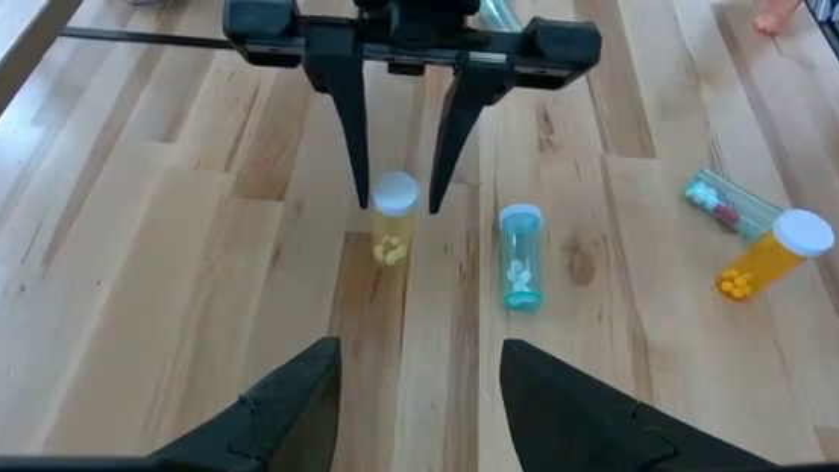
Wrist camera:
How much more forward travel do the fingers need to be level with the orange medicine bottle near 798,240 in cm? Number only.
15
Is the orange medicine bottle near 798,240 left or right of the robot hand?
right
